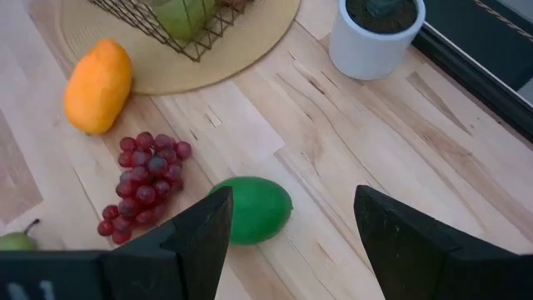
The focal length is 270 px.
| wrist cam up-down from the tool axis to the lime | 8 cm down |
| lateral move to align with the lime | 3 cm left |
| axial distance tip to the lime | 11 cm |
